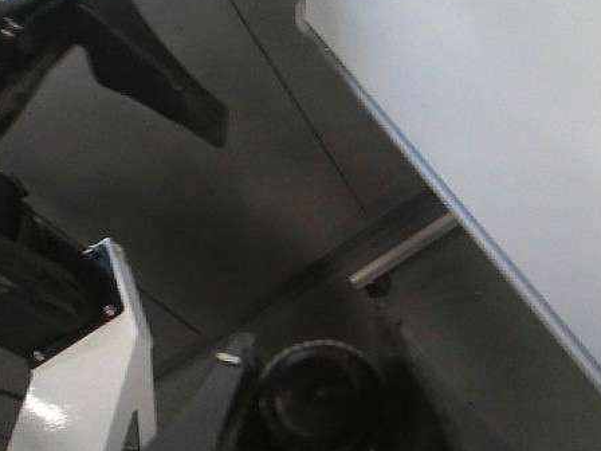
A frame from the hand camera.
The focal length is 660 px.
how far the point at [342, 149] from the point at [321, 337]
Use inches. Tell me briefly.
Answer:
Best guess: 15.7 in.
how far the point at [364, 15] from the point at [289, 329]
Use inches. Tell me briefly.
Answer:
Best guess: 32.4 in.
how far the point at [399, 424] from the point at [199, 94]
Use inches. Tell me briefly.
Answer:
Best guess: 8.4 in.
